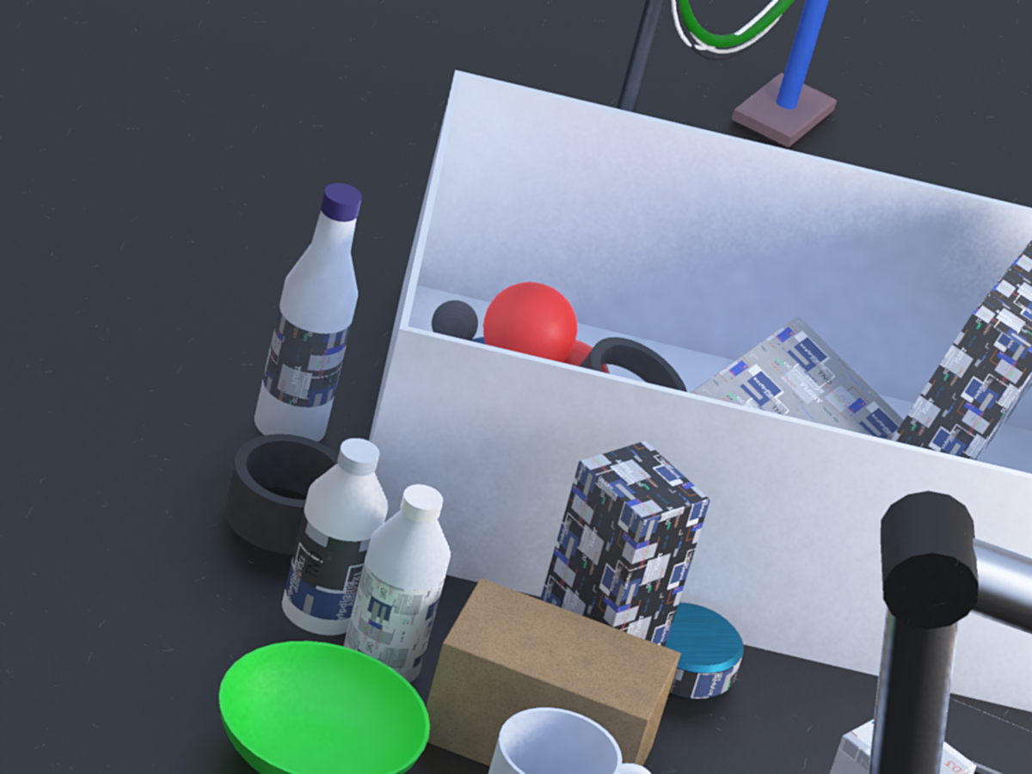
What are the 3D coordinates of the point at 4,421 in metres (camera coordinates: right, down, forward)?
(-0.413, 0.028, 3.383)

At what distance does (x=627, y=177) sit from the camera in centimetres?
358.4

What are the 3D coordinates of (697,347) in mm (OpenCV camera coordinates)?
(159, -34, 3675)

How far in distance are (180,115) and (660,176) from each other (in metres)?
0.491

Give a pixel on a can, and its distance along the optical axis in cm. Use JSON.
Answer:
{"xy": [703, 652], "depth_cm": 327.9}

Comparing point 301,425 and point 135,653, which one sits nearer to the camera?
point 135,653

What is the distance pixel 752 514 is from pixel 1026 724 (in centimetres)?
28.8

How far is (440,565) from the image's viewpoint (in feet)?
10.380

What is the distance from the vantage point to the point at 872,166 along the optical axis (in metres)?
4.004

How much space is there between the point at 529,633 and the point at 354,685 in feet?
0.460

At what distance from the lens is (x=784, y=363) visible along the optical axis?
3438 mm

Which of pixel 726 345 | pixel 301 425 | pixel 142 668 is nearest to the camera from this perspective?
pixel 142 668

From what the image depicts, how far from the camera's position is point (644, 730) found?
3.103 m

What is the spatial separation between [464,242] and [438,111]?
30.8cm

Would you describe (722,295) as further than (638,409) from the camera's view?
Yes

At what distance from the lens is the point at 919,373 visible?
12.032ft

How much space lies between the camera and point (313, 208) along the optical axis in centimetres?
373.4

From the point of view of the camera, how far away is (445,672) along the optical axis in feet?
10.280
